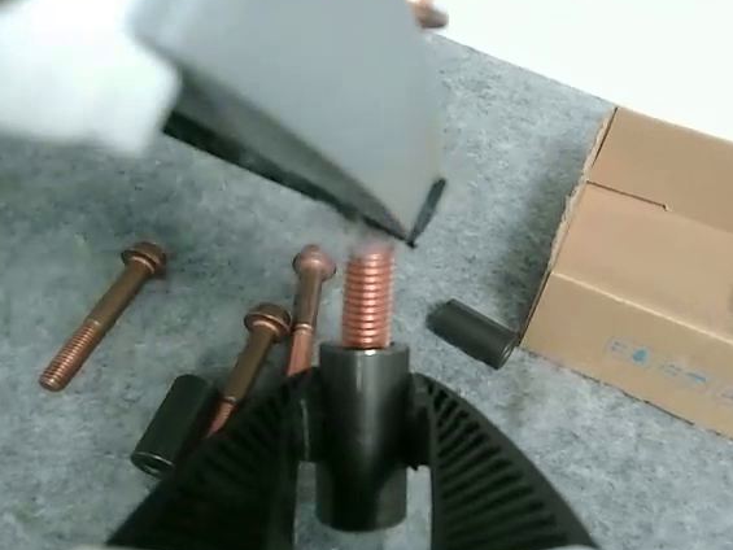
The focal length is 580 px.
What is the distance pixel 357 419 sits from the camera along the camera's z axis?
0.114 m

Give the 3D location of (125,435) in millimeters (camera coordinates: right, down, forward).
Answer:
(-88, 59, 220)

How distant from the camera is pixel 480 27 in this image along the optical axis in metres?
0.463

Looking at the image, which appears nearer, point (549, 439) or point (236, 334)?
point (549, 439)

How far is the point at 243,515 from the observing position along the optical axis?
83 millimetres

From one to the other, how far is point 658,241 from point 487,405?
157 mm

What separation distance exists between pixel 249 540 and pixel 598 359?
0.655 ft

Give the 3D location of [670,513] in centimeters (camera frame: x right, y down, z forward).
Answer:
(11.2, 8.8, 21.2)

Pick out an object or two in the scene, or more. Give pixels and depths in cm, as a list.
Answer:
- held sleeve [358,454]: 11.5 cm

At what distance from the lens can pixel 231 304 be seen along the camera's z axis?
0.876ft

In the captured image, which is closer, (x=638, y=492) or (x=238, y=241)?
(x=638, y=492)

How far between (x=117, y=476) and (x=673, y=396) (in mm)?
216

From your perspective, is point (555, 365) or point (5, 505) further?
point (555, 365)

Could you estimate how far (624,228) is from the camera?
1.069 ft

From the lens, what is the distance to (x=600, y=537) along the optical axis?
0.204m

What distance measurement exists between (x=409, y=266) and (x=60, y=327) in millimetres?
156

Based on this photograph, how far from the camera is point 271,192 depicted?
323 millimetres

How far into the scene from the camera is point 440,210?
0.325 meters
